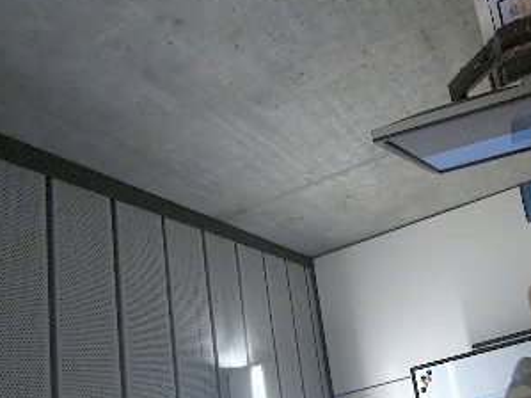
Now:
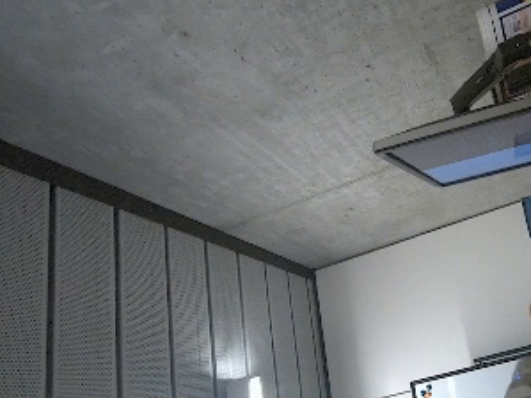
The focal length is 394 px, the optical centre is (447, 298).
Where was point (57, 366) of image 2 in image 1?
[61, 358]
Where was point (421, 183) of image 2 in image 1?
[419, 170]
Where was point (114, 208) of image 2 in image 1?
[111, 199]
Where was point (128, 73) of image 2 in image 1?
[122, 63]
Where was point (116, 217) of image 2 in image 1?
[113, 208]
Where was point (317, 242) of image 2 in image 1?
[314, 230]
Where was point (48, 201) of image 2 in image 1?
[45, 193]
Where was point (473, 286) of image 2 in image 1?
[471, 273]
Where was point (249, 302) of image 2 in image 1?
[248, 292]
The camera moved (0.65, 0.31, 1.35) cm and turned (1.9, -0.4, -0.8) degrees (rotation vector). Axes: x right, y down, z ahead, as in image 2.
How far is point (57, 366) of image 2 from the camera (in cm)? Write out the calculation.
Match in image 1: (61, 358)
Lens distortion: small, but non-square pixels can throw off triangulation
Estimated depth ≈ 121.9 cm
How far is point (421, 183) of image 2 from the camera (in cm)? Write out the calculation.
Match in image 1: (419, 170)
Lens distortion: small, but non-square pixels can throw off triangulation
Estimated depth ≈ 199.5 cm
